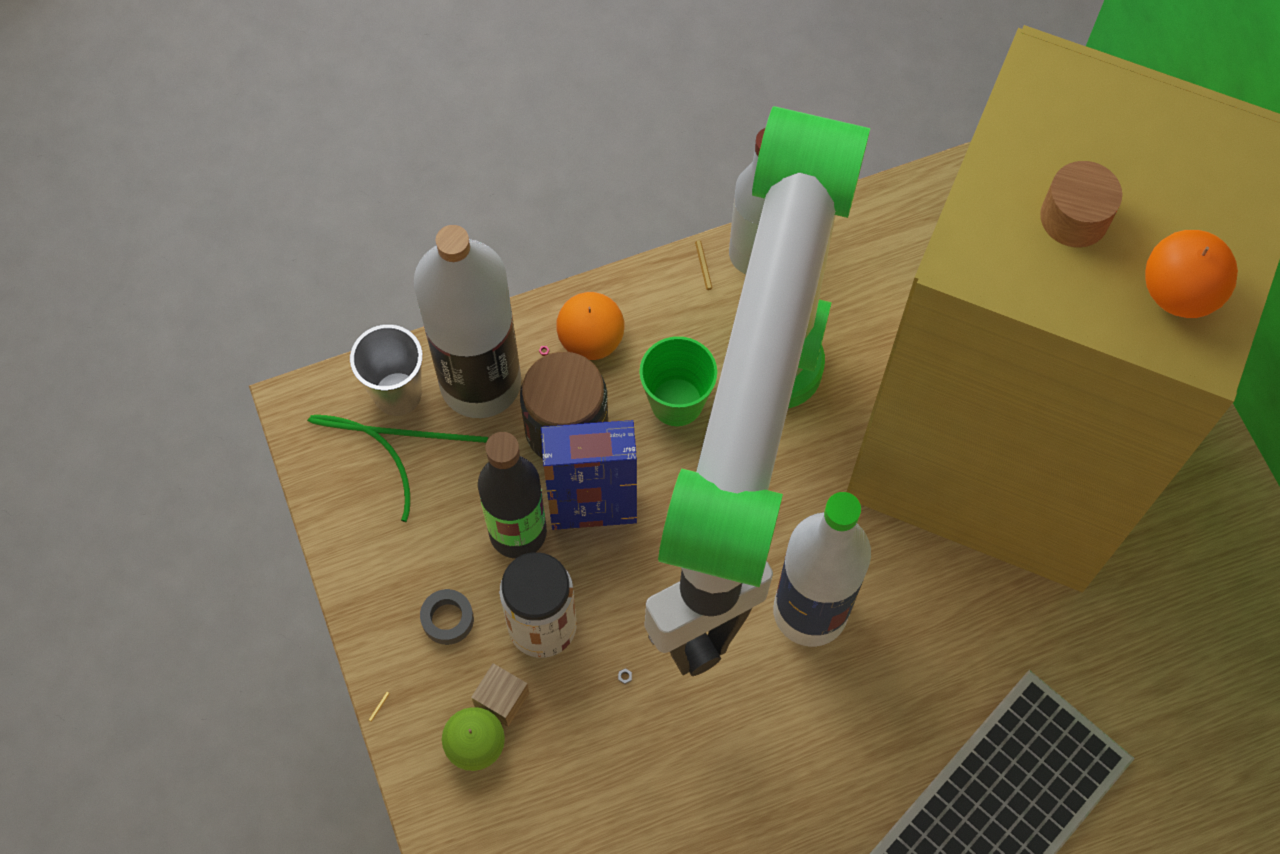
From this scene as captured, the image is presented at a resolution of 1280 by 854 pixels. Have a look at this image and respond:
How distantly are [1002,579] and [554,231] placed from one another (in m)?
1.246

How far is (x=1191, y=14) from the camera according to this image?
1.673 meters

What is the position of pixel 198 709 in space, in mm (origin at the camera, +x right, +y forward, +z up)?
(-636, 2515, -407)

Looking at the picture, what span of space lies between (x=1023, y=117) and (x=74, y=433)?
174.3 cm

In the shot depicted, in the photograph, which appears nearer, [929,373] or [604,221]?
[929,373]

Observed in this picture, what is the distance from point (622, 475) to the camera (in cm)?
167.4

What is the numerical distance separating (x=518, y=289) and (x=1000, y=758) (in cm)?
132.7

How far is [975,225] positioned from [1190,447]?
25.5 centimetres

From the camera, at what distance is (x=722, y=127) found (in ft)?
9.498

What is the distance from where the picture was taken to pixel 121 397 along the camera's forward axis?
2.704m

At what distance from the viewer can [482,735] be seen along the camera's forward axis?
166.4 centimetres

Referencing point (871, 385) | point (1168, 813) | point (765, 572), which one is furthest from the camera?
point (871, 385)

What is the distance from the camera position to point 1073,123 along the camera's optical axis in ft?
4.673

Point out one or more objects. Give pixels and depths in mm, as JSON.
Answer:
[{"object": "bottle", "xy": [822, 573], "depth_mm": 1569}, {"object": "cylinder", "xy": [701, 654], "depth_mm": 1588}]

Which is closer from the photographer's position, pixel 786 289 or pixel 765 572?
pixel 786 289

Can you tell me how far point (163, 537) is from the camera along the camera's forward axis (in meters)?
2.615

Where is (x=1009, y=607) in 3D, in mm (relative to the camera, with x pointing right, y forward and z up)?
(375, 1771, -183)

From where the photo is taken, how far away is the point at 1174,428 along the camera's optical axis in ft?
4.602
